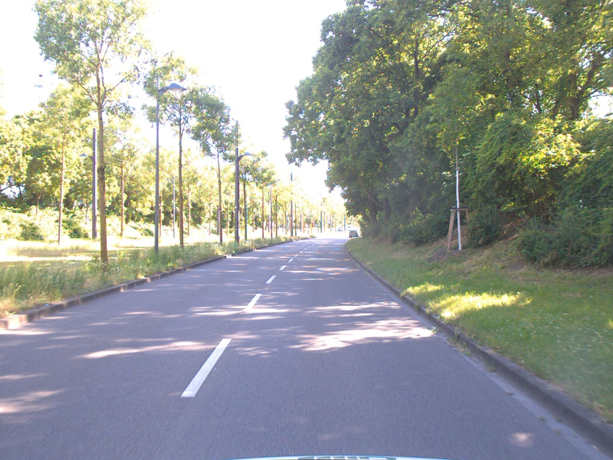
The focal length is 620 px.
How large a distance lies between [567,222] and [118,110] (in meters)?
12.9

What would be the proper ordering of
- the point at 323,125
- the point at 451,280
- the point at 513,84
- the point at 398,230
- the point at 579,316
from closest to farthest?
1. the point at 579,316
2. the point at 451,280
3. the point at 513,84
4. the point at 398,230
5. the point at 323,125

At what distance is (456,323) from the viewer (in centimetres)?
934

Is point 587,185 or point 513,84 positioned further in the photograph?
point 513,84

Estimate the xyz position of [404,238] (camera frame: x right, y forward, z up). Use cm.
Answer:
(423, 2665, -35)

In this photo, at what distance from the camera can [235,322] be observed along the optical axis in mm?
10234

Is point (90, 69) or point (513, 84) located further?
point (513, 84)

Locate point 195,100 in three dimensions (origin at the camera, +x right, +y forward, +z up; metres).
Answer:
(-4.47, 24.96, 4.96)

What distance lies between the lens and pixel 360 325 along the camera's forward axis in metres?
9.99

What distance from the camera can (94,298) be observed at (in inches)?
506

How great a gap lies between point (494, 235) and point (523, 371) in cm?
1227

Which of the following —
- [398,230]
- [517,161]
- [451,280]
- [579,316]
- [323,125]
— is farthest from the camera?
[323,125]

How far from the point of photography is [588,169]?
1525cm

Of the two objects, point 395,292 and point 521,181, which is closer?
point 395,292

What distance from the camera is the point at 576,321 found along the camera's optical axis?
26.9 ft

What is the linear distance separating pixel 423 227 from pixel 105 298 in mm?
15035

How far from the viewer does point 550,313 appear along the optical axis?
29.2ft

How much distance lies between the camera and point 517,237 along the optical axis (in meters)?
17.7

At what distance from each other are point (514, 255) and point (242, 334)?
9252mm

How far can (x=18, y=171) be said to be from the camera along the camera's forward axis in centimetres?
5518

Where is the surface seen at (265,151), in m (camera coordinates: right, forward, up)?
(-3.12, 47.08, 5.71)

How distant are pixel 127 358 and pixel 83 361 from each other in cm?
49

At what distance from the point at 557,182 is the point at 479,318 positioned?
897 cm
